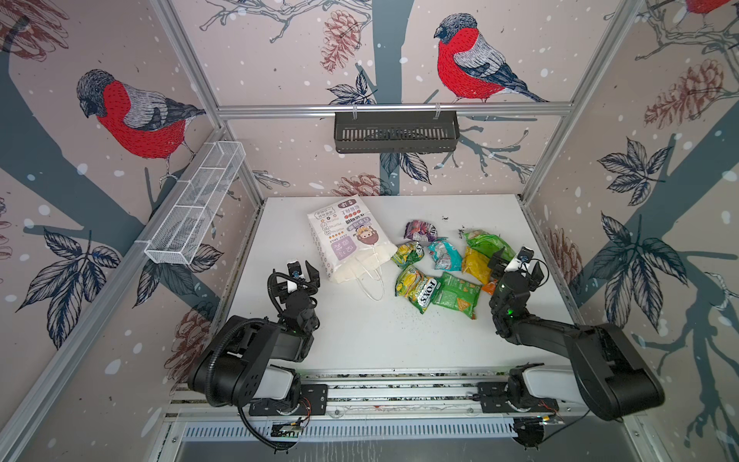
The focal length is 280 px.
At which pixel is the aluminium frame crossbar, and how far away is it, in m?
(435, 111), 0.916 m
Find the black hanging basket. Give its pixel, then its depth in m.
(352, 133), 0.950 m
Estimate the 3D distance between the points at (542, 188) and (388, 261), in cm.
73.4
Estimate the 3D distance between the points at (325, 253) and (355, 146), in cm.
36.6
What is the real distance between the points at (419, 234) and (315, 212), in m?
0.391
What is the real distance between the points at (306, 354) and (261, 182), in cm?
78.7
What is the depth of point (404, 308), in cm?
90.9
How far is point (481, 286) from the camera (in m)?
0.922
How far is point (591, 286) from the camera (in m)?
0.888
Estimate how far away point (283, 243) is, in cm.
107.3
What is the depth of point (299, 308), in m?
0.659
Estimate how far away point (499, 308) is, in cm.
71.5
